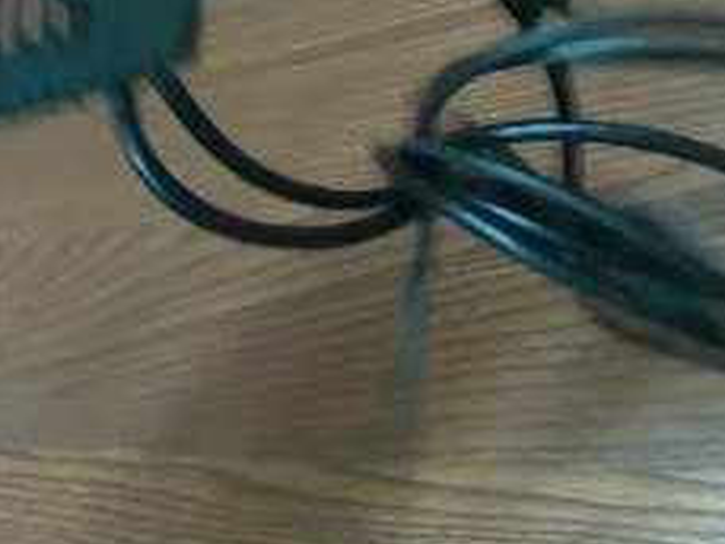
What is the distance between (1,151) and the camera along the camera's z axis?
68.1 cm

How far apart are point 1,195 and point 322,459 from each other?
325mm

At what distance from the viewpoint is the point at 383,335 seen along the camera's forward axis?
45.4 cm

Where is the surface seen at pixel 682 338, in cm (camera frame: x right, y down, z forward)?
(11.7, 2.4, 37.4)

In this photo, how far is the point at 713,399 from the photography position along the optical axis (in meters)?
0.36

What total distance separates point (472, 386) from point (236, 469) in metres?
0.12

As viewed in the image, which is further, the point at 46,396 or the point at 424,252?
the point at 46,396

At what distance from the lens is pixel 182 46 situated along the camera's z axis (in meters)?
0.18

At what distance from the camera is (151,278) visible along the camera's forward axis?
0.56 metres

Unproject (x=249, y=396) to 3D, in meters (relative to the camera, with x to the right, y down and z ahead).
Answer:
(-0.051, 0.056, 0.489)

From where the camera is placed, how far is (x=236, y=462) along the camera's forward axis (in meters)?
0.48

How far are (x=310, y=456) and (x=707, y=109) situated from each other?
222 millimetres

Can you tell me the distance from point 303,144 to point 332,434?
0.15 m

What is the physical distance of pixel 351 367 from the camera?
0.46 meters

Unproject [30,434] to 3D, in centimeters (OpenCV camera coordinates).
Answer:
(-17.5, 8.5, 57.1)

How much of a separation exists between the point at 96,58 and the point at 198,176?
1.272ft

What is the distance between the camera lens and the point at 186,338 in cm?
52.5

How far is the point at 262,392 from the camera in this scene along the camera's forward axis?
1.588 ft

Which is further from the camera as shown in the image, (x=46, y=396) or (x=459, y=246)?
(x=46, y=396)

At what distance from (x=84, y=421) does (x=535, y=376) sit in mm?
258
